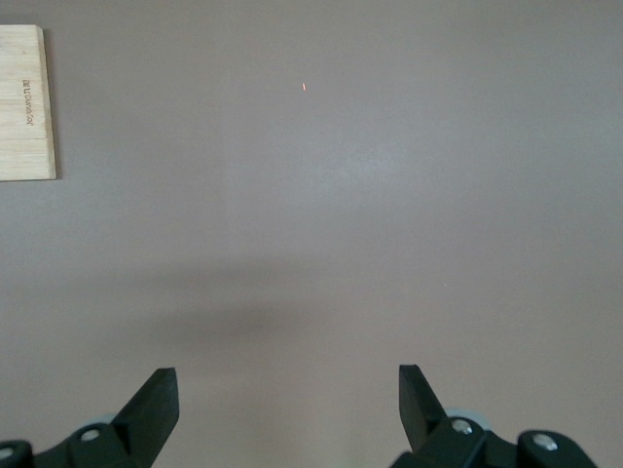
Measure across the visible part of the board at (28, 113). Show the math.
Physical span ≈ 23.6 cm
Edges: (28, 25), (28, 179)
Span in pixels = 179 - 25 = 154 px
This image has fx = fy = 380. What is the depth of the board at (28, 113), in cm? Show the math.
Depth = focal length * physical span / span in pixels = 380 * 23.6 / 154 = 58.2 cm
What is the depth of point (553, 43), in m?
0.621
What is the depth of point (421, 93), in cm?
62.2
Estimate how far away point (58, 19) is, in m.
0.596
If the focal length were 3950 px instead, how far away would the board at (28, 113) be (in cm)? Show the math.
Depth = focal length * physical span / span in pixels = 3950 * 23.6 / 154 = 605.3 cm
